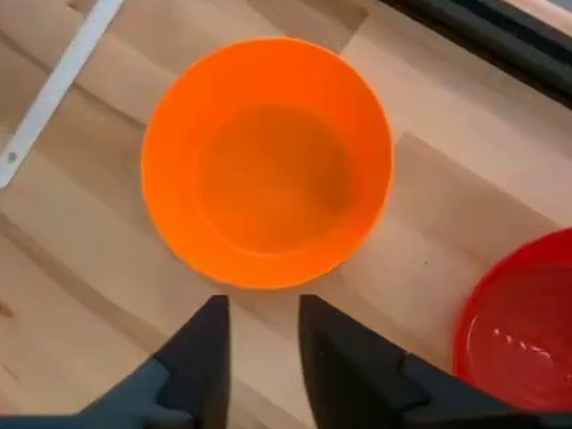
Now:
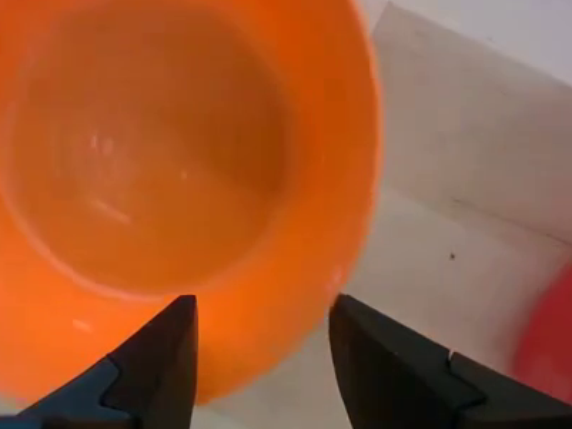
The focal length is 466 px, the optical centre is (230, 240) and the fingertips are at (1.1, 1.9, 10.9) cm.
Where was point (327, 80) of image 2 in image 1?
[371, 158]
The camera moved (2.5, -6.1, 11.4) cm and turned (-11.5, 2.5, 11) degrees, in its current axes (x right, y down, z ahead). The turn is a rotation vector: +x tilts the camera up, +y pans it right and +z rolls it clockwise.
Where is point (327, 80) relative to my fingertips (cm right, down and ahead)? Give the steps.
Same point in image 1: (371, 158)
Lens distortion: small
Corrected for the turn = (371, 158) rotated by (11.5, -2.5, -11) degrees = (329, 33)
Shift in y = 33 - 80 = -47 px
Pixels from centre = 33 - 240 = -207 px
Depth = (focal length × move down - pixels from centre × move ahead) / shift = (466 × (-6.1) - (-207) × 11.4) / (-47) = (-2842.6 - (-2359.8)) / (-47) = -482.8 / (-47) = 10.3 cm
Right of the camera = (x - centre x) × depth / focal length = (327 - 230) × 10.3 / 466 = 2.1 cm
Down from the camera = (y - centre y) × depth / focal length = (80 - 240) × 10.3 / 466 = -3.5 cm
Offset = (right, down, depth) - fingertips = (2.1, -3.5, 10.3) - (1.1, 1.9, 10.9) = (1.0, -5.4, -0.6) cm
Would the fingertips close on that exact spot? no
